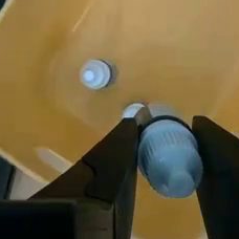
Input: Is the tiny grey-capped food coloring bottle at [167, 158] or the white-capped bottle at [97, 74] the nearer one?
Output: the tiny grey-capped food coloring bottle
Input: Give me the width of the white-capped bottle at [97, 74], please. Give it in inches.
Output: 0.7 inches
